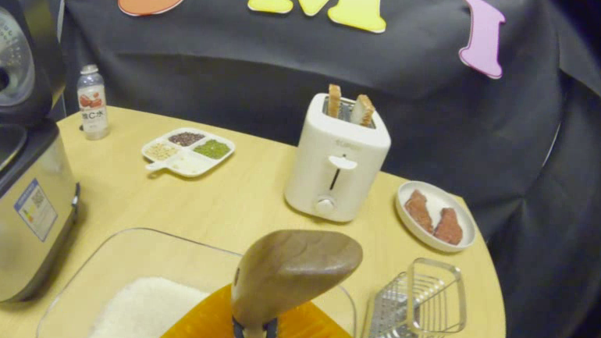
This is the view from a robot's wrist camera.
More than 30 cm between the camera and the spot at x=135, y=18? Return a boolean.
true
